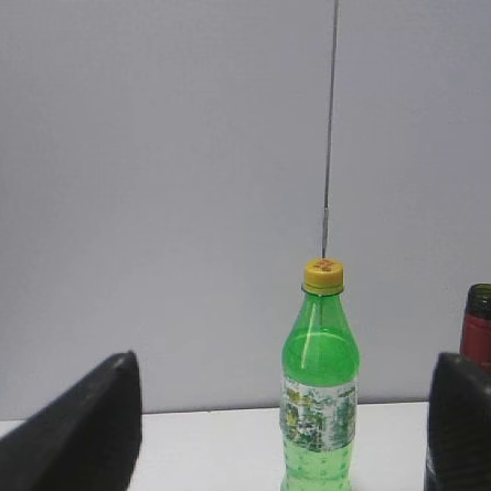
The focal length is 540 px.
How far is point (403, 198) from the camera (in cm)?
55.8
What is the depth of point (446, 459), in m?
0.109
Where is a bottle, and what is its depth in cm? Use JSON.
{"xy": [321, 355], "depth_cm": 41.1}
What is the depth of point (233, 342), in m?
0.604
